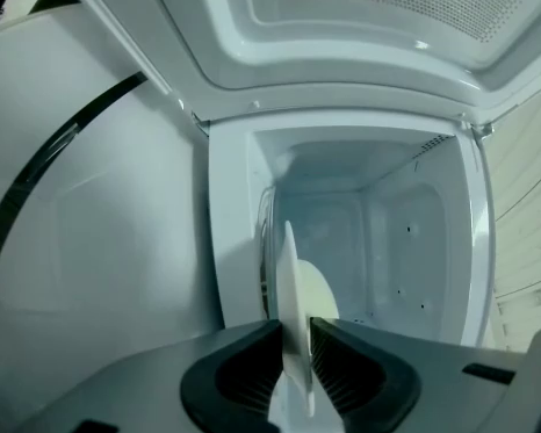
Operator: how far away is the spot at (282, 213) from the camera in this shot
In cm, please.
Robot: approximately 35.4 cm
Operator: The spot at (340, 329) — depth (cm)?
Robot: approximately 7.3 cm
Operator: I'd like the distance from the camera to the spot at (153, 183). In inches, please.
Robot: approximately 3.6 in
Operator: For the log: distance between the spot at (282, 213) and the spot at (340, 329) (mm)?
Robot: approximately 289 mm
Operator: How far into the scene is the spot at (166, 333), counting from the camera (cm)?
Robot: approximately 8.2 cm
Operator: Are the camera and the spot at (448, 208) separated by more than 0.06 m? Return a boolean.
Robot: true
